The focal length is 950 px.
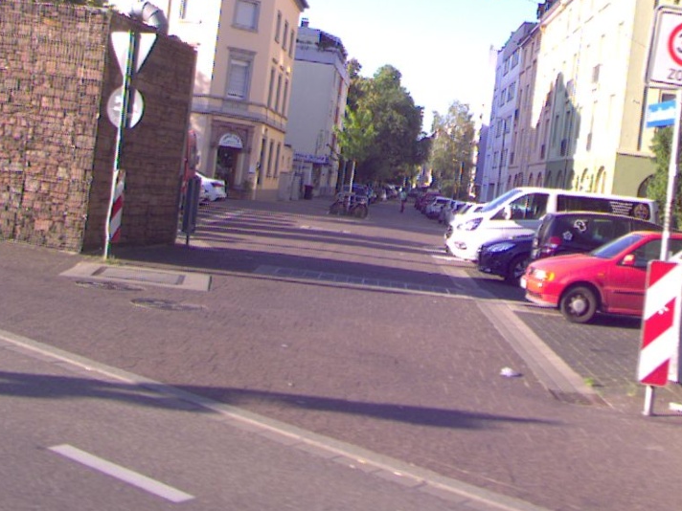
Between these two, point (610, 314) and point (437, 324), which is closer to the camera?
point (437, 324)

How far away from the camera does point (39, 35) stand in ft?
47.6

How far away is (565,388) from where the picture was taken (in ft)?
29.0

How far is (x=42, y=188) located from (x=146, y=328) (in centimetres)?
640

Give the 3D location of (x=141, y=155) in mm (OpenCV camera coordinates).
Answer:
(-3229, -1604, 15996)

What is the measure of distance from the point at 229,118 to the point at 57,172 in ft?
110

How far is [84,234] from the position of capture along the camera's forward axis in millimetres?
14577

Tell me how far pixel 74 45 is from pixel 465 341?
24.9 ft

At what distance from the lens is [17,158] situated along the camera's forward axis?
14733 millimetres

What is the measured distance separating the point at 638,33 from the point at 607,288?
2987 cm

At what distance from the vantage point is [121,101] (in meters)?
14.0

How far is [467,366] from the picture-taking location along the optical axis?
926 centimetres

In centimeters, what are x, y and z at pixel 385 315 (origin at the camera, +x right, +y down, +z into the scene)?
(60, 73, 1226)

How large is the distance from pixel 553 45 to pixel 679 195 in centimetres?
3840

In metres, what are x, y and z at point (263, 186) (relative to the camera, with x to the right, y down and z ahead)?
(-4.02, -3.68, 52.02)

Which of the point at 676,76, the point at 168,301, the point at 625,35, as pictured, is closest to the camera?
the point at 676,76

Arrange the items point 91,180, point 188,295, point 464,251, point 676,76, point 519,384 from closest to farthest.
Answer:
point 676,76 → point 519,384 → point 188,295 → point 91,180 → point 464,251

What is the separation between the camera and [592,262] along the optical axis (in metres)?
13.4

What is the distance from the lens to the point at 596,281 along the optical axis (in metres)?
13.3

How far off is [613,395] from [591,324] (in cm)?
536

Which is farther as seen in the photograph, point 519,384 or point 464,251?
point 464,251

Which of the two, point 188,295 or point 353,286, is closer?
point 188,295

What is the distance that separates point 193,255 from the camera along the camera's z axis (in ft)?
56.6
